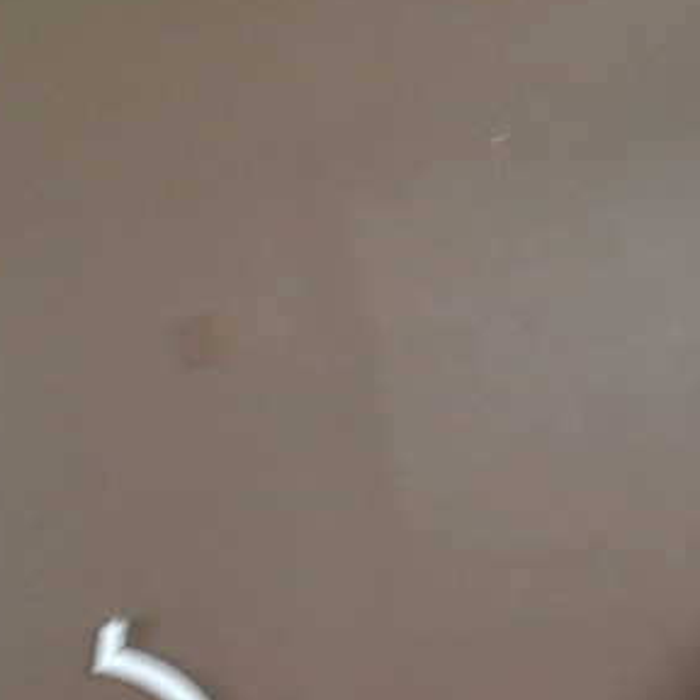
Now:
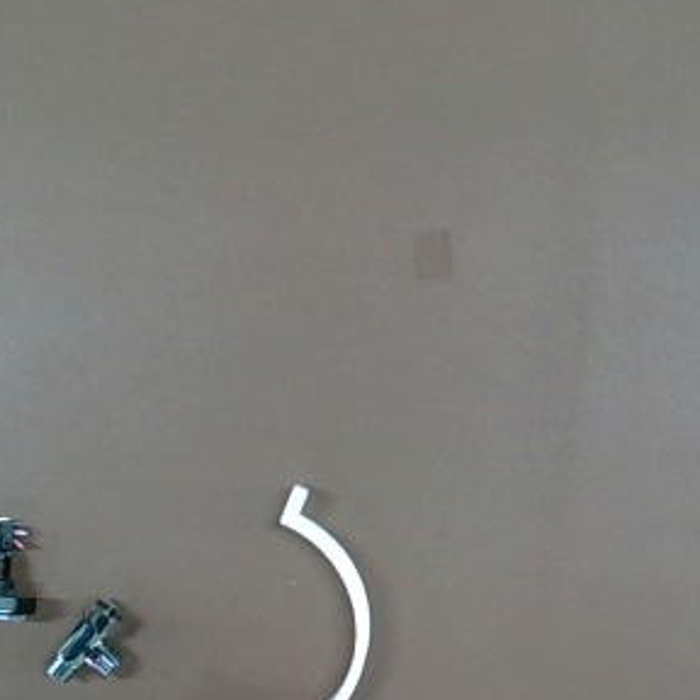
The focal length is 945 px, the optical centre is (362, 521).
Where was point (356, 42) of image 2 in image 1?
[58, 137]
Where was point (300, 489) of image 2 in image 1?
[114, 625]
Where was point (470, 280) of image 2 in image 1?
[241, 360]
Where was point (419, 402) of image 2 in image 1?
[219, 499]
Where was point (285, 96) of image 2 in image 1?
out of view
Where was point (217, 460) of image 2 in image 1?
[13, 615]
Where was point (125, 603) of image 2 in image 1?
out of view
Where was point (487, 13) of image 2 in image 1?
[191, 83]
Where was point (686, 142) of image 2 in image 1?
[426, 175]
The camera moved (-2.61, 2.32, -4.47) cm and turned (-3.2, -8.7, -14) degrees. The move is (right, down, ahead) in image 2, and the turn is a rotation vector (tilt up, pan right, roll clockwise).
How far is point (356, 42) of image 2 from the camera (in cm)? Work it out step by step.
Match in image 1: (58, 137)
Lens distortion: small
With the camera's turn undone = (58, 137) rotated by (3.2, 8.7, 14) degrees = (309, 41)
Disparity in x = 309 - 356 = -47 px
Pixels from centre = 309 - 362 = -53 px
Depth = (focal length × move right - pixels from centre × move ahead) / disparity = (945 × (-2.61) - (-53) × (-4.47)) / (-47) = (-2466.45 - 236.91) / (-47) = -2703.36 / (-47) = 57.5 cm
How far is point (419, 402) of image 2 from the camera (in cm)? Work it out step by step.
Match in image 1: (219, 499)
Lens distortion: small
With the camera's turn undone = (219, 499) rotated by (3.2, 8.7, 14) degrees = (378, 431)
Disparity in x = 378 - 419 = -41 px
Pixels from centre = 378 - 362 = 16 px
Depth = (focal length × move right - pixels from centre × move ahead) / disparity = (945 × (-2.61) - 16 × (-4.47)) / (-41) = (-2466.45 - (-71.52)) / (-41) = -2394.93 / (-41) = 58.4 cm
